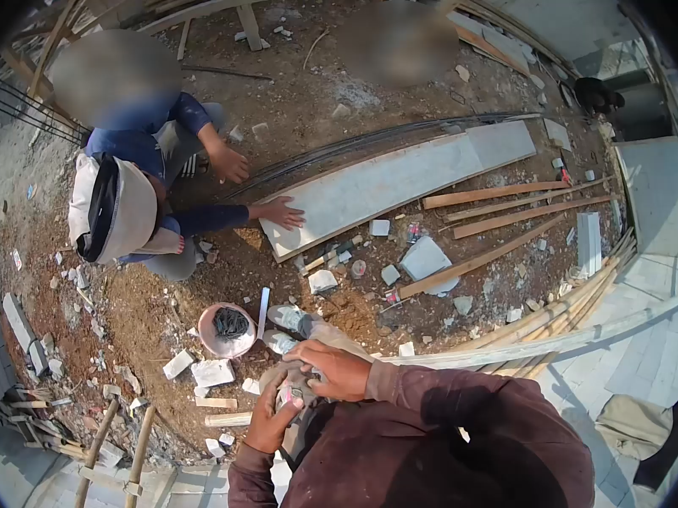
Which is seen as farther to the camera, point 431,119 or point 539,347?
point 431,119

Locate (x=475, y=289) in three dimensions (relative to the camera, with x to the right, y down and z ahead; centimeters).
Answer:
(82.8, 20.1, 141.3)

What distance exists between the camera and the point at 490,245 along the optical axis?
1423 millimetres

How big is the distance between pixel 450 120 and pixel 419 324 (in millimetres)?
1254

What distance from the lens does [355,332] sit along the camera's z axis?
1.270 m

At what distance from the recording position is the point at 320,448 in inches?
11.64

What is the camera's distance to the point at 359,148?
123.4 centimetres

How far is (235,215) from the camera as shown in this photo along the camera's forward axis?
43.91 inches

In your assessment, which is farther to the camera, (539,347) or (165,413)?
(165,413)

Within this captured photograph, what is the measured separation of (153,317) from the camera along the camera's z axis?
105.2 centimetres

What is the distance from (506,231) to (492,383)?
1.543 metres

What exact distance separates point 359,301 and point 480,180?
1081 millimetres

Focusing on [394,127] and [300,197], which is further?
[394,127]

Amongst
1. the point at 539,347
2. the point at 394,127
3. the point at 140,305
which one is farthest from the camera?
the point at 394,127

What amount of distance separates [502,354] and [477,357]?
127 millimetres

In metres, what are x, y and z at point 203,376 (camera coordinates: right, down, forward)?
(-0.679, 0.601, 1.067)

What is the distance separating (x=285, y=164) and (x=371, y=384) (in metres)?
1.060

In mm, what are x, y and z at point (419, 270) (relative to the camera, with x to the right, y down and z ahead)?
(407, 82, 1278)

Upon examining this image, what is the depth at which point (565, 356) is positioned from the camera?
129.4cm

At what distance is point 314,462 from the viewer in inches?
10.50

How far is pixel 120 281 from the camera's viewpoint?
1.014 metres

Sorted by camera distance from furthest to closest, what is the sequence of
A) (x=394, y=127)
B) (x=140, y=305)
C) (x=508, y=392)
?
(x=394, y=127) → (x=140, y=305) → (x=508, y=392)

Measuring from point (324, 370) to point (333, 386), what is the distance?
29 millimetres
